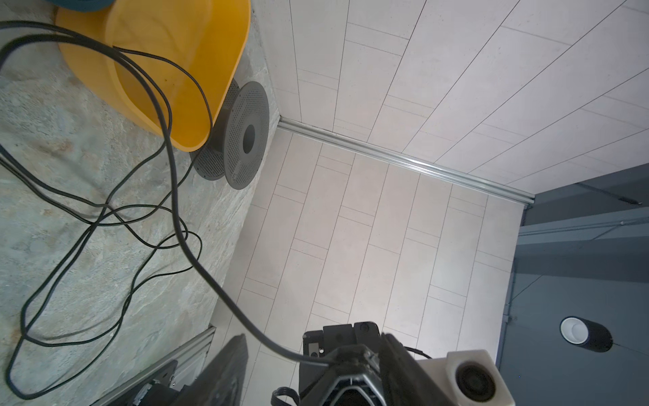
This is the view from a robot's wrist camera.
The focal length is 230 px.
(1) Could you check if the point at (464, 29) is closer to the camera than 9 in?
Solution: No.
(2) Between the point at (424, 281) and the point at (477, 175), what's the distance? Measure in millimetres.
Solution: 400 mm.
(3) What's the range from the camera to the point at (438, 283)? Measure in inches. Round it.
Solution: 32 in.
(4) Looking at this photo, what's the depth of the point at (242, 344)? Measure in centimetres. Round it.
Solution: 10 cm.
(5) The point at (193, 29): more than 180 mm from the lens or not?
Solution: Yes.
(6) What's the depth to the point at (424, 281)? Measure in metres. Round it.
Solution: 0.80 m.
